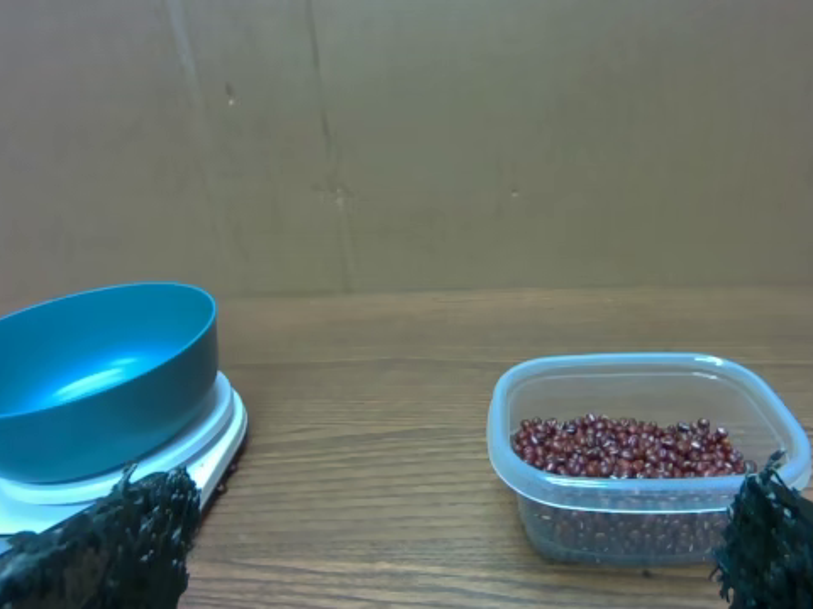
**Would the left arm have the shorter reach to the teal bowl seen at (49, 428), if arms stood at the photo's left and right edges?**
yes

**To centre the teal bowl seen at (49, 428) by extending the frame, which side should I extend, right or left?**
left

